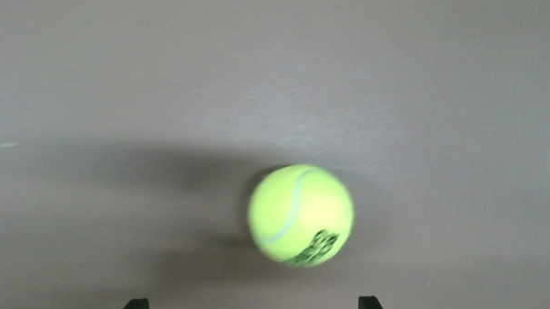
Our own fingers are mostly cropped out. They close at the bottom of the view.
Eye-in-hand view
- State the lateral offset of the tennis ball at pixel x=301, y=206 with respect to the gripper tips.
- Right by 0.025 m
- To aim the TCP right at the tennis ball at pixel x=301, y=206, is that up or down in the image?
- Up
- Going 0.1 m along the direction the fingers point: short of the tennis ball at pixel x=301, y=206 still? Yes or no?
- No
